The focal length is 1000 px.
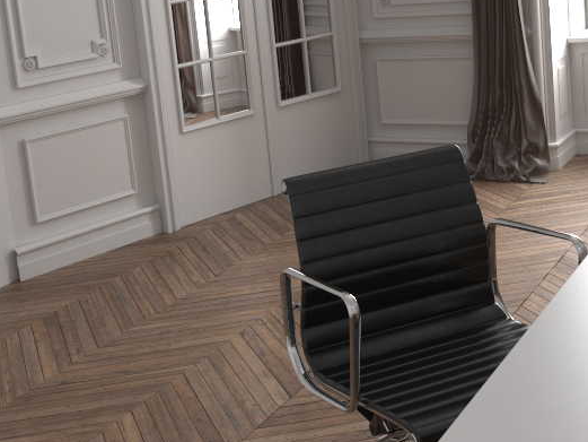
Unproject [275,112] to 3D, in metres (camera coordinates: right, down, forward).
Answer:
(-0.10, -0.61, 5.60)

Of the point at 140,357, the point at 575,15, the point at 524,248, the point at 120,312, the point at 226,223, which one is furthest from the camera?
the point at 575,15

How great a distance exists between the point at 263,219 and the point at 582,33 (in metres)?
2.22

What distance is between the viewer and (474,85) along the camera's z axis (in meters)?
5.69

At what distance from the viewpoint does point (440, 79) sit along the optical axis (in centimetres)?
588

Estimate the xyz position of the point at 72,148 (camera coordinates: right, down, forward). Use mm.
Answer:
(-1067, -345, 4748)

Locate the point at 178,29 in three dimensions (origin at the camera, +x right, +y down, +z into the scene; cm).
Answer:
(-59, -98, 504)

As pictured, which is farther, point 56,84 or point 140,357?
point 56,84

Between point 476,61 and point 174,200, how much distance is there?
1.87 meters

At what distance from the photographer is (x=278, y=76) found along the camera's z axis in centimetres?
556

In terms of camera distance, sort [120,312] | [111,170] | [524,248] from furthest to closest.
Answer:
[111,170]
[524,248]
[120,312]

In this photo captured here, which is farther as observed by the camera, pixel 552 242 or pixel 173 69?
pixel 173 69

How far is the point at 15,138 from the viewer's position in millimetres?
4532

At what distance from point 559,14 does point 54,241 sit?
3.03 m

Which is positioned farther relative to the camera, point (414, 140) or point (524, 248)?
point (414, 140)

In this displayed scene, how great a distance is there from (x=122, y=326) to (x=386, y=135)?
2.67 m

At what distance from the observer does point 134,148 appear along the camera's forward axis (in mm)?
5016

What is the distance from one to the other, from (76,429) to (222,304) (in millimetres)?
1055

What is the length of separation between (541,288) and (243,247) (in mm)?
1459

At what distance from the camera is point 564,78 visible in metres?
5.74

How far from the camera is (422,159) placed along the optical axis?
2431mm

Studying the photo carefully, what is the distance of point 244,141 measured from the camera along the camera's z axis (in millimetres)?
5464

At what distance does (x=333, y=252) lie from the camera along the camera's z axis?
7.60 feet
